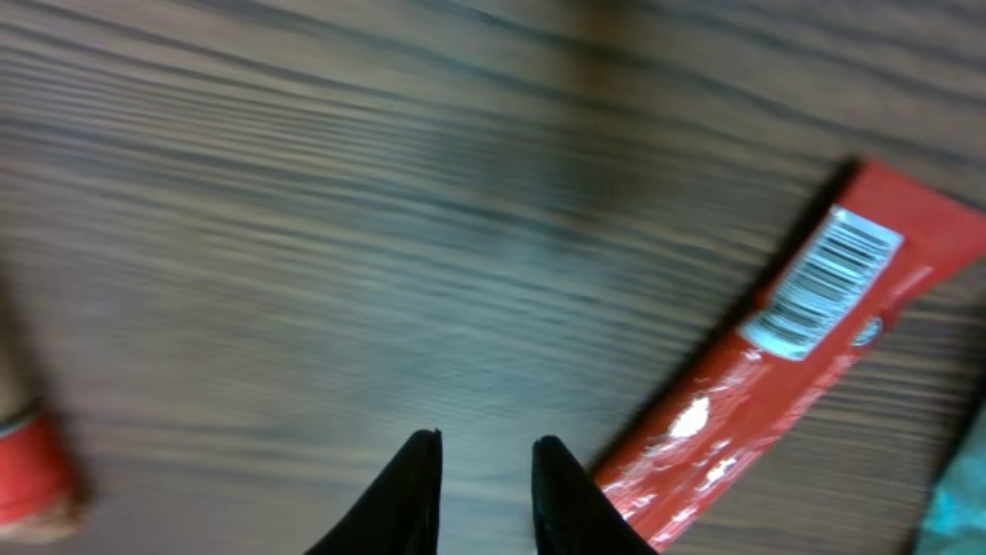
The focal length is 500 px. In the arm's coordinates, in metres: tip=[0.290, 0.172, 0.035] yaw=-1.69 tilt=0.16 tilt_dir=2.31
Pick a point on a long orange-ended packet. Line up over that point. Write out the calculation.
Long orange-ended packet: at (898, 238)
Where the gripper would land: (506, 326)
Gap right in the picture ≈ 0.079 m
Gap up in the picture ≈ 0.034 m
Picture right, in the arm's axes = (cos(yaw), sin(yaw)) = (cos(-1.69), sin(-1.69)) = (-0.119, -0.993)
Picture up, in the arm's axes = (-sin(yaw), cos(yaw)) = (0.993, -0.119)
Move = gap right · picture right + gap up · picture up = 0.079 · (-0.119, -0.993) + 0.034 · (0.993, -0.119) = (0.024, -0.082) m
Target = tip + move = (0.290, 0.172) + (0.024, -0.082) = (0.314, 0.090) m
Distance to move = √(0.024² + (-0.082)²) = 0.085 m
Lined up before moving (within 0.02 m)? 0.085 ≥ 0.02, so no
